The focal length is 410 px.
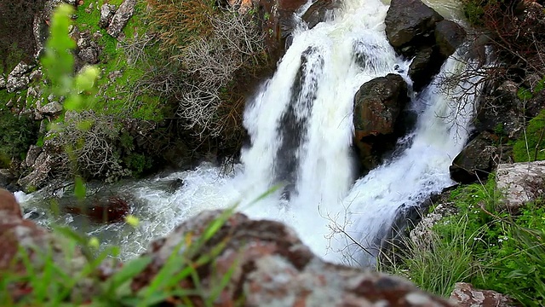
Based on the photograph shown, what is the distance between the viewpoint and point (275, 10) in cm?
812

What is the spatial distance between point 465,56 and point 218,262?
623 centimetres

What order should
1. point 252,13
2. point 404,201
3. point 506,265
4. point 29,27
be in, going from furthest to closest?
point 29,27 → point 252,13 → point 404,201 → point 506,265

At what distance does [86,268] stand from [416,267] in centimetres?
291

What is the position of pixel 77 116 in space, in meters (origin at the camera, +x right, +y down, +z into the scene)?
(-3.85, -0.73, 8.02)

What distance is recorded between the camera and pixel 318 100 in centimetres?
713

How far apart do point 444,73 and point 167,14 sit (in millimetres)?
6043

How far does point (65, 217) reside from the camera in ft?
25.6

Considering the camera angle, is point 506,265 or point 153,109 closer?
point 506,265

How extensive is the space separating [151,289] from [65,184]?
8.94 m

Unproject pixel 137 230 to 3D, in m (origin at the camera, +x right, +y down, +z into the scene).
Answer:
(-2.41, 1.38, 7.28)

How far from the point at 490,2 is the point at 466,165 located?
2794 millimetres

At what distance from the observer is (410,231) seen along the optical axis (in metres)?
4.62

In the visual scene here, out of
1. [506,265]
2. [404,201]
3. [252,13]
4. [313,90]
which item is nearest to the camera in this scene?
[506,265]

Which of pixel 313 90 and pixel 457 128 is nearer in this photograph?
pixel 457 128

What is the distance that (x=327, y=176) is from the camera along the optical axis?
698cm

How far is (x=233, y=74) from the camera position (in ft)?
27.2

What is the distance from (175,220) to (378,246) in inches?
151

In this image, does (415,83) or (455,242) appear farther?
(415,83)

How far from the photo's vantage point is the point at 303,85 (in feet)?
23.8

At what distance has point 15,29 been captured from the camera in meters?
11.6

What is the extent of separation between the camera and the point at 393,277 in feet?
3.42

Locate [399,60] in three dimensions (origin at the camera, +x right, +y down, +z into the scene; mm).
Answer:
(2128, -1559, 6816)
